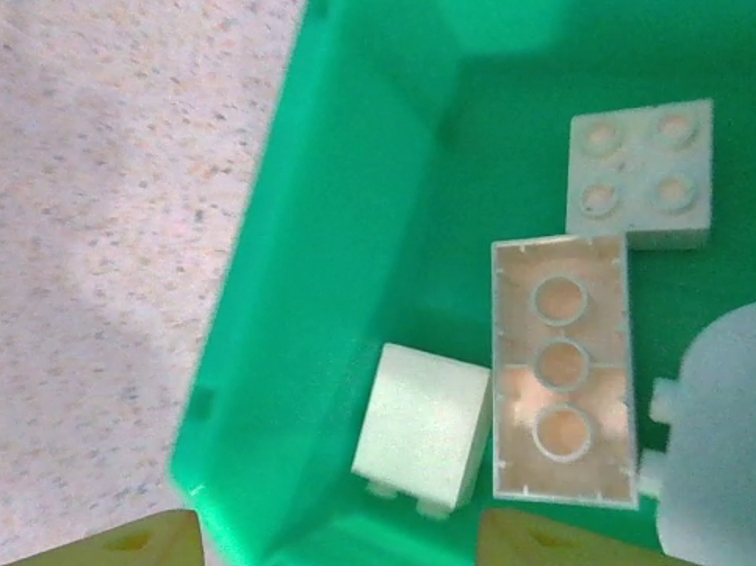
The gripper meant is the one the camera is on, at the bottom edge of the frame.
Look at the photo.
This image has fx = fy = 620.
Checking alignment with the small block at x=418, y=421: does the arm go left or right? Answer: right
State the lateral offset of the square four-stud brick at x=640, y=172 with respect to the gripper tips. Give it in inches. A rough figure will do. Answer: 3 in to the right
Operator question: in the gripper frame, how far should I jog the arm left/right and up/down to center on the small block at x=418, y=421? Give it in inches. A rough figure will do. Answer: 1 in to the right, 1 in down
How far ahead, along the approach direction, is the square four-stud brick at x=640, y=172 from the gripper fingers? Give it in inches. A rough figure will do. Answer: 3 in
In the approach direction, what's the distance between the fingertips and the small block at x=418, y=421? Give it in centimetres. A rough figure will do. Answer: 7 cm
